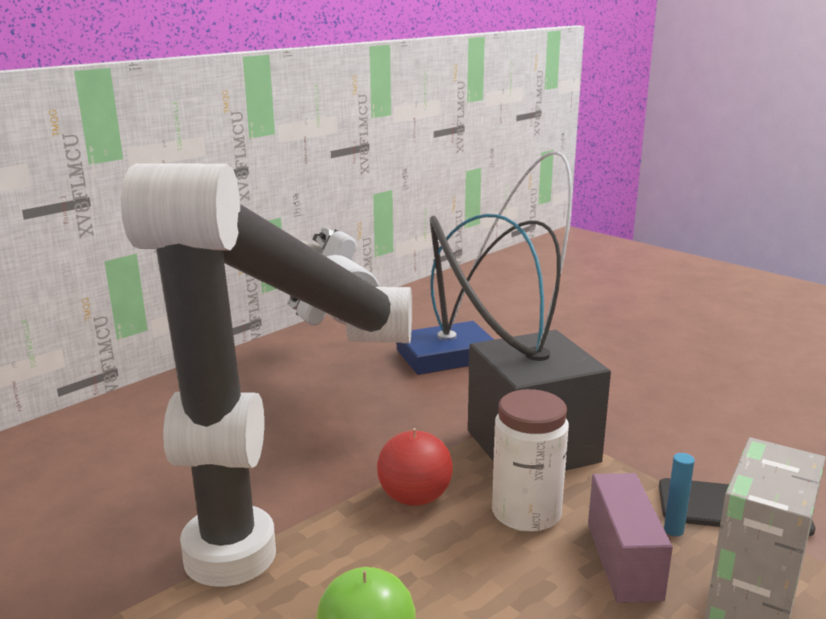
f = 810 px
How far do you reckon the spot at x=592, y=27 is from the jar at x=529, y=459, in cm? About 347.2 cm apart.
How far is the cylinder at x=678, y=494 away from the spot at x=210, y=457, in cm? Looks like 44.1 cm.
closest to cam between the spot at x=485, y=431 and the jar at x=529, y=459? I'd say the jar at x=529, y=459.
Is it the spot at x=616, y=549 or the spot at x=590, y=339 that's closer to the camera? The spot at x=616, y=549 is closer.
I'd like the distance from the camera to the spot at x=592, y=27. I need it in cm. Looks like 382.0 cm.
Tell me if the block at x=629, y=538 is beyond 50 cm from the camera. Yep
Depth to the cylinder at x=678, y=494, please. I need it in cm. I'd say 77.9 cm.
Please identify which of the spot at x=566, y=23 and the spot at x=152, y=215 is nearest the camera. That would be the spot at x=152, y=215.
